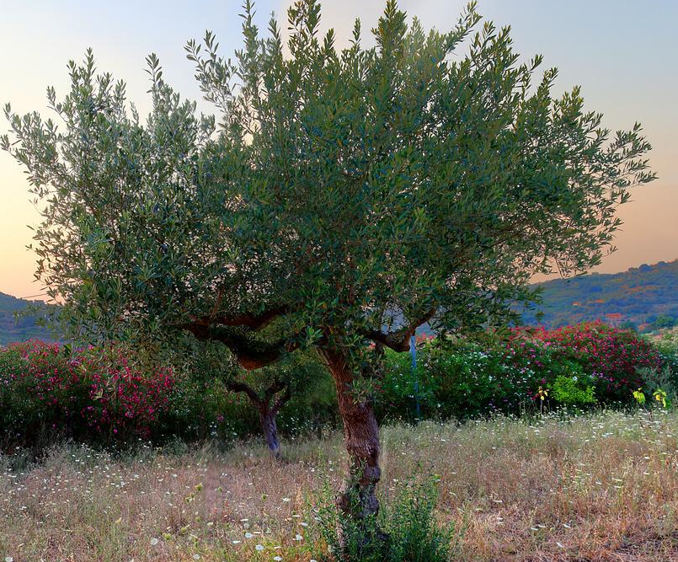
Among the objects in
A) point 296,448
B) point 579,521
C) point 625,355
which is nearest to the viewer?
point 579,521

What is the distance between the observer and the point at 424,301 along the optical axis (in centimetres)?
534

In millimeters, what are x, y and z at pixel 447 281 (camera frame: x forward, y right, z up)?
(5877, 1077, 1)

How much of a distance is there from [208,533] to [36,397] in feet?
28.4

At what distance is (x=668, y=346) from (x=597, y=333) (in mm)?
2768

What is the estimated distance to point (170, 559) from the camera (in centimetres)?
726

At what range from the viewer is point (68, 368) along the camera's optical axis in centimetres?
1523

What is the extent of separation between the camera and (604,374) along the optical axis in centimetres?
1853

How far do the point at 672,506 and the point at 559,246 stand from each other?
4204mm

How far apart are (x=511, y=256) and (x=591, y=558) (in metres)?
3.93

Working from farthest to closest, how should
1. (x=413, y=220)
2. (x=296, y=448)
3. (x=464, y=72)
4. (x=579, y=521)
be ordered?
(x=296, y=448) → (x=579, y=521) → (x=464, y=72) → (x=413, y=220)

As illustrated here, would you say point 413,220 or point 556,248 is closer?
point 413,220

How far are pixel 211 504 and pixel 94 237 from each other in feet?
18.7

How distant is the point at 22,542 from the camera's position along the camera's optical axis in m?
7.92

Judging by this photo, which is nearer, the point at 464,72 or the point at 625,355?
the point at 464,72

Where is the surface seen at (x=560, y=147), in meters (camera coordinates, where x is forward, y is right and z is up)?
(6.50, 2.44, 1.47)

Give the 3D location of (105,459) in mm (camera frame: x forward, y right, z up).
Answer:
(12424, -4808, -3678)

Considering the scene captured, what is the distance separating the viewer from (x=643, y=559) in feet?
22.9

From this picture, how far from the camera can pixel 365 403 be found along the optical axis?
6.79 meters

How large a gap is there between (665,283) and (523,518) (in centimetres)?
4015

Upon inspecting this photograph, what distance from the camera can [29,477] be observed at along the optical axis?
37.0 feet

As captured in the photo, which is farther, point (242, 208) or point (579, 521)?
point (579, 521)

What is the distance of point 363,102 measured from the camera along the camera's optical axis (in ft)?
17.9
